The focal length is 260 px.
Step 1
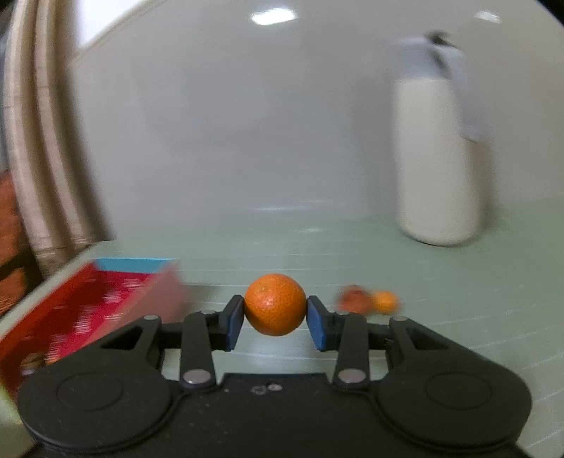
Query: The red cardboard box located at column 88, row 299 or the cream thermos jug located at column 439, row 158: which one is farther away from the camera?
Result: The red cardboard box.
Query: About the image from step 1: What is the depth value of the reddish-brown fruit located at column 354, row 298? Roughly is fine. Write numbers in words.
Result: Twenty-one centimetres.
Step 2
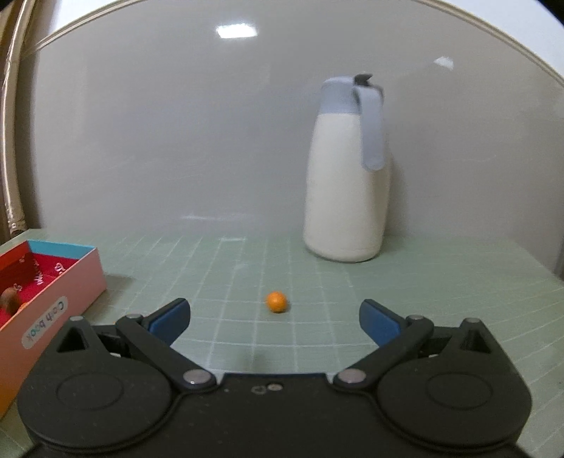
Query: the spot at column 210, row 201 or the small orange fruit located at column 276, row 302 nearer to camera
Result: The small orange fruit located at column 276, row 302.
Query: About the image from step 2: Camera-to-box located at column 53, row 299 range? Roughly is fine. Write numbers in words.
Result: Eighteen centimetres.
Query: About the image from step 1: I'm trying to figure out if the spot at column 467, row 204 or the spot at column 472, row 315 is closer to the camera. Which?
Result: The spot at column 472, row 315.
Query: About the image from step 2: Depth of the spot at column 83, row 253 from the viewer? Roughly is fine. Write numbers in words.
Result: Twenty-seven centimetres.
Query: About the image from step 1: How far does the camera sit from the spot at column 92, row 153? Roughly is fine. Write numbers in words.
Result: Fifty-six centimetres.
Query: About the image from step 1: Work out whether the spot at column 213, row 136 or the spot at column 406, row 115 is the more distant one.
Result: The spot at column 213, row 136.
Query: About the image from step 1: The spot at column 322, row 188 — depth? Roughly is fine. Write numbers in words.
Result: Forty-four centimetres.
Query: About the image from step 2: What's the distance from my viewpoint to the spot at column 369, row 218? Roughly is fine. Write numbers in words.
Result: Thirty-five centimetres.
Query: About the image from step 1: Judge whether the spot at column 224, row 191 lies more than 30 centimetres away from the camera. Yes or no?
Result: Yes.
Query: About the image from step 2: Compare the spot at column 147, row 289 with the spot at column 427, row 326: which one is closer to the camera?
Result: The spot at column 427, row 326.
